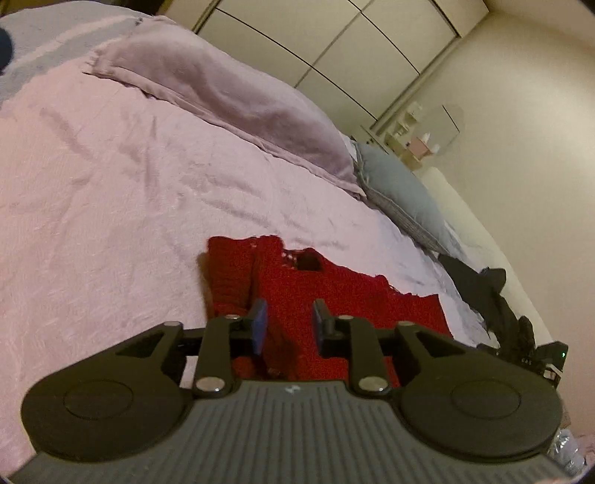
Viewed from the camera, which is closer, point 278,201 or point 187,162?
point 187,162

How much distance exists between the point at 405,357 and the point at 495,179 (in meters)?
1.782

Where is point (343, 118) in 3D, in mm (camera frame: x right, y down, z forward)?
(396, -1033, 2109)

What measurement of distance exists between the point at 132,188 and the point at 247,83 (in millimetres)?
389

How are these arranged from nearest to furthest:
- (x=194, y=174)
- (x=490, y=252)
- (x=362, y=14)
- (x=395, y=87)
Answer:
(x=194, y=174)
(x=490, y=252)
(x=362, y=14)
(x=395, y=87)

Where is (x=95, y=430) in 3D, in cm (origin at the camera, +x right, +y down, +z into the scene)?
(-4.3, 4.0, 3.6)

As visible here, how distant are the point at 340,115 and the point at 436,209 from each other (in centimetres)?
154.3

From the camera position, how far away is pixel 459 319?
2.133ft

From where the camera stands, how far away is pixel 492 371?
0.055 meters

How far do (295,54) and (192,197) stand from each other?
1853 mm

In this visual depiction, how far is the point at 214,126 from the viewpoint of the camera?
463 millimetres

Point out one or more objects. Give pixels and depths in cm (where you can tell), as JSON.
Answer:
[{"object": "red knitted garment", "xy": [334, 294]}, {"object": "dark clothing", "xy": [483, 287], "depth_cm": 87.2}, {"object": "pink bedspread", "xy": [111, 194], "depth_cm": 22.5}]

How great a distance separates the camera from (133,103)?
33.8 cm

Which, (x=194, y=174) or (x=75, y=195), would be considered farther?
(x=194, y=174)

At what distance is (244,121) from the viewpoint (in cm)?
52.2

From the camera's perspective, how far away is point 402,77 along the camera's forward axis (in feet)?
6.275

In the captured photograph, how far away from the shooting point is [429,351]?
3.04 inches

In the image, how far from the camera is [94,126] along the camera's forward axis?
10.06 inches
